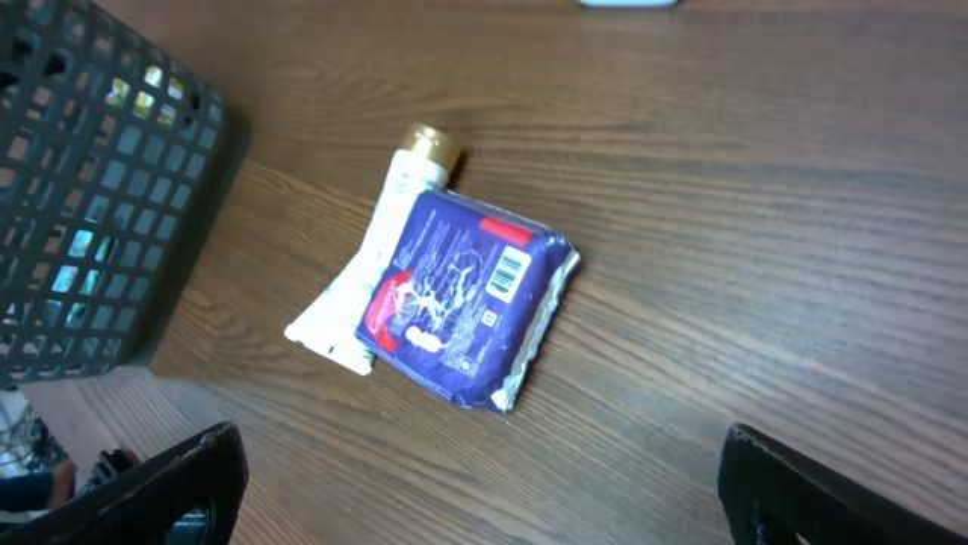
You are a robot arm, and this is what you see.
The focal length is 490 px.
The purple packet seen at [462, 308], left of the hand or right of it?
Left.
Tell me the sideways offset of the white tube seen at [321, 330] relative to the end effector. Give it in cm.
Left by 13.3 centimeters.
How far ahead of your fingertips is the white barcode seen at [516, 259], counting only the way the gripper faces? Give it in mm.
About 218 millimeters.
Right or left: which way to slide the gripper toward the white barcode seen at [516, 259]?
Right.
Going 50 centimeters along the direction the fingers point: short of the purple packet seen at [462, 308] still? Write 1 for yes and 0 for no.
0
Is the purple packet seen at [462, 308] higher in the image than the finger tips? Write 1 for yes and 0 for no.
1.
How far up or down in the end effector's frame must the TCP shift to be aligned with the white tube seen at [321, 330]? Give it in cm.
Down by 14.3 centimeters.
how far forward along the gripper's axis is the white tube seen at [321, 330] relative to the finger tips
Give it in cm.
About 27.5 centimeters.
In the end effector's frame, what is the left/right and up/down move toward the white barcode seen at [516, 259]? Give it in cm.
Right by 2.2 centimeters; down by 5.4 centimeters.
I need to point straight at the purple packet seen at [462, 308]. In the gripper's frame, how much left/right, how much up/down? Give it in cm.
Left by 1.3 centimeters; down by 8.7 centimeters.
